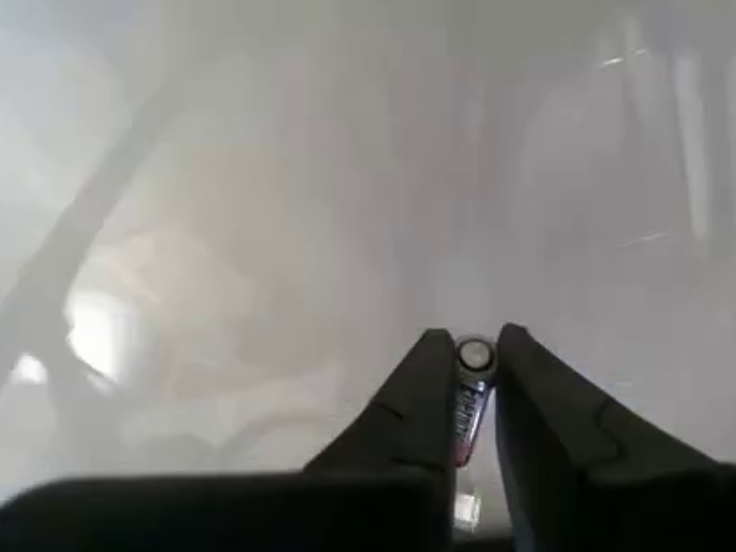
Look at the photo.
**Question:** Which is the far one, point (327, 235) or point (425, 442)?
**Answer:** Point (327, 235).

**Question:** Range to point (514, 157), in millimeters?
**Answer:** 106 mm.

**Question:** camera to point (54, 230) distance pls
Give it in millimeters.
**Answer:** 128 mm.

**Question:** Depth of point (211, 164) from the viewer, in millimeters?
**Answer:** 113 mm.

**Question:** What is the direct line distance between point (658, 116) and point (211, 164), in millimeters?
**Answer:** 83 mm.

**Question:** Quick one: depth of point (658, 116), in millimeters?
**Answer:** 97 mm.

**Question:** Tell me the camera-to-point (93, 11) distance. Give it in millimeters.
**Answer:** 93 mm.

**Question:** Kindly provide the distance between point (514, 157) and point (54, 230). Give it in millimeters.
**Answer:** 98 mm.

